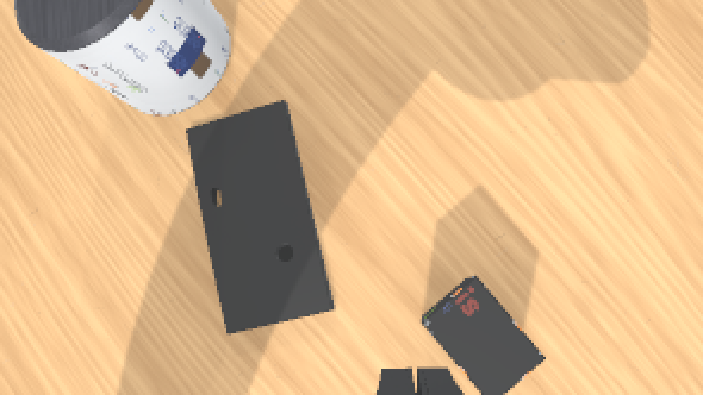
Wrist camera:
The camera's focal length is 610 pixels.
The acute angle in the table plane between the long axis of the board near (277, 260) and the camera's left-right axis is 77 degrees.
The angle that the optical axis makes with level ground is 79 degrees.
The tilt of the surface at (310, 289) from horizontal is 1 degree.
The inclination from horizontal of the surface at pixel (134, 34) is 90 degrees.
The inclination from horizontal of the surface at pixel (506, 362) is 0 degrees.
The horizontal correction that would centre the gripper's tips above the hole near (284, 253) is 3 inches.
